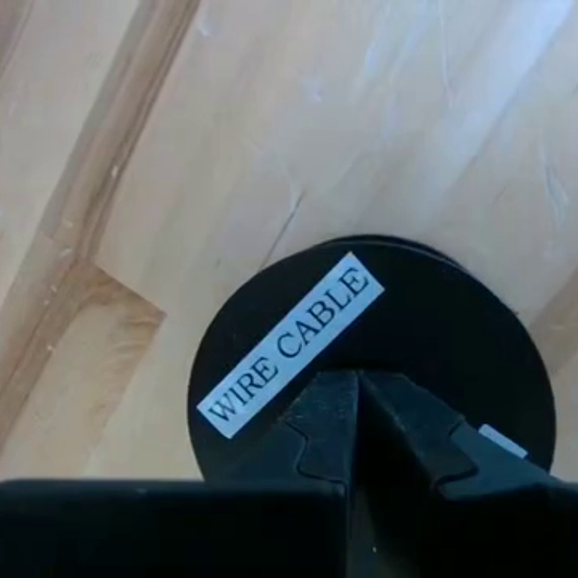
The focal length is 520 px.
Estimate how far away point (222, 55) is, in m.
0.12
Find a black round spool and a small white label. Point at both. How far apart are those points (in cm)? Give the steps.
Black round spool: pixel (439, 331), depth: about 10.1 cm
Small white label: pixel (345, 289), depth: about 10.2 cm
Offset across the image: about 2.0 cm
Depth offset = 10.2 - 10.1 = 0.1 cm
Distance = sqrt(offset across the image^2 + depth offset^2) = sqrt(2.0^2 + 0.1^2) = 2.0 cm
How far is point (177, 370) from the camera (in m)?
0.14
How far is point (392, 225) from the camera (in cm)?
12.2
